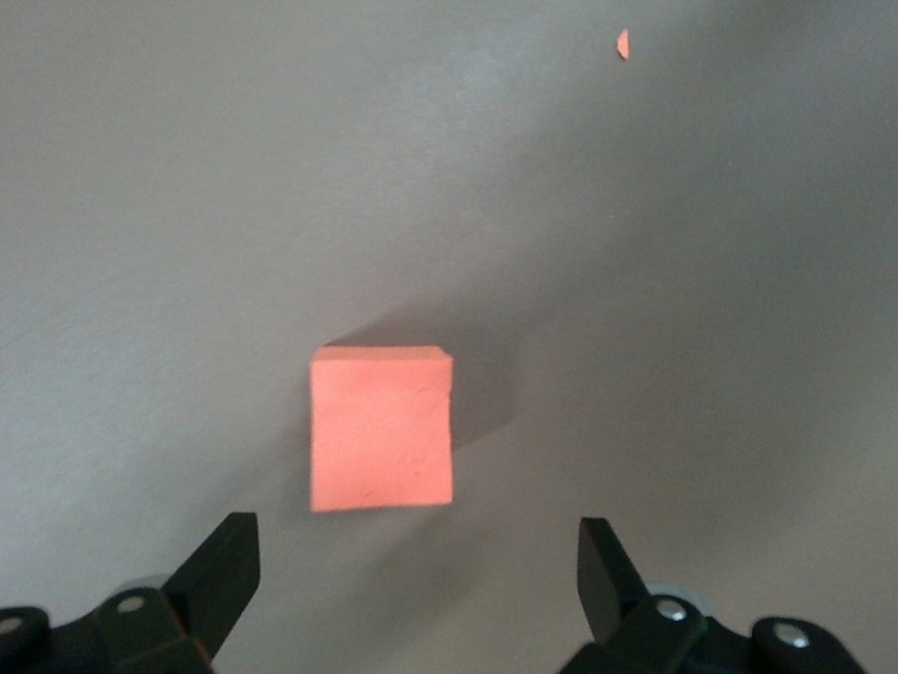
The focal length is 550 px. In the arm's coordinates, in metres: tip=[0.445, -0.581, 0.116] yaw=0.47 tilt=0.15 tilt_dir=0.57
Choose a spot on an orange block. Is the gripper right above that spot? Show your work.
Orange block: pixel (382, 443)
Spot straight below the gripper: (406, 484)
Gap right in the image ≈ -0.010 m
Gap up in the image ≈ 0.018 m
Image right, in the arm's axes = (cos(yaw), sin(yaw)) = (cos(0.47), sin(0.47)) = (0.892, 0.453)
Image up, in the arm's axes = (-sin(yaw), cos(yaw)) = (-0.453, 0.892)
Move = gap right · image right + gap up · image up = -0.010 · (0.892, 0.453) + 0.018 · (-0.453, 0.892) = (-0.017, 0.012) m
New position = tip + move = (0.445, -0.581) + (-0.017, 0.012) = (0.428, -0.569) m
Distance to move = √((-0.017)² + 0.012²) = 0.021 m
Lined up (within 0.02 m)? 0.021 ≥ 0.02, so no
